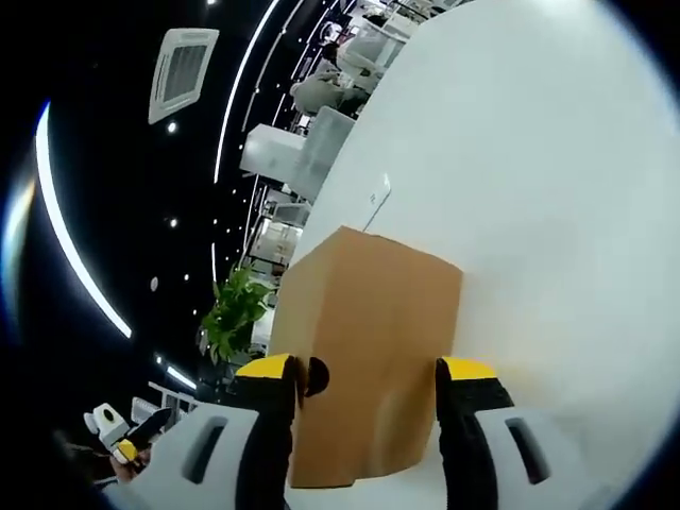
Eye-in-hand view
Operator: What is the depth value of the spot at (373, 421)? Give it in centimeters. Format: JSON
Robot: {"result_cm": 9.6}
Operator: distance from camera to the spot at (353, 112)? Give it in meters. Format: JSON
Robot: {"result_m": 2.135}
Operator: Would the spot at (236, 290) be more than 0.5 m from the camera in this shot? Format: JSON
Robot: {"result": true}
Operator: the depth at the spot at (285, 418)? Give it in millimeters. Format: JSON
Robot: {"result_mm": 66}
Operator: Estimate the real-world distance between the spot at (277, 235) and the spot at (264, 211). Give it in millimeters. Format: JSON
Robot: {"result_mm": 695}
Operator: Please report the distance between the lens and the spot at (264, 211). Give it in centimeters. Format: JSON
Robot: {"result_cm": 515.8}
